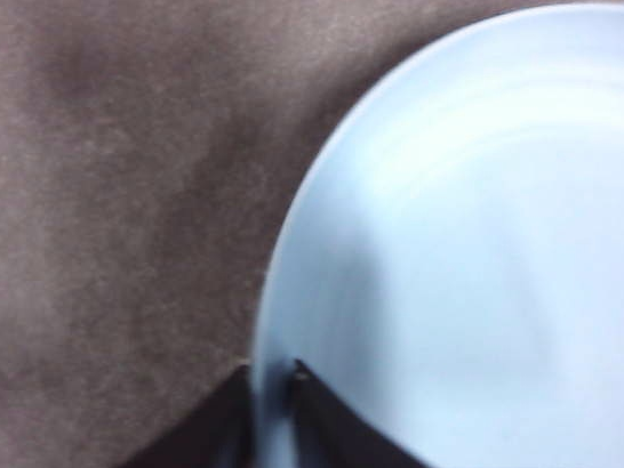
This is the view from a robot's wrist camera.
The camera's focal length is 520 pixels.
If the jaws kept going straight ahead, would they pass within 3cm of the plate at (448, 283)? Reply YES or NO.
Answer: NO.
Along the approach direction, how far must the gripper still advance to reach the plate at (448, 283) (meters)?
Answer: Approx. 0.036m.
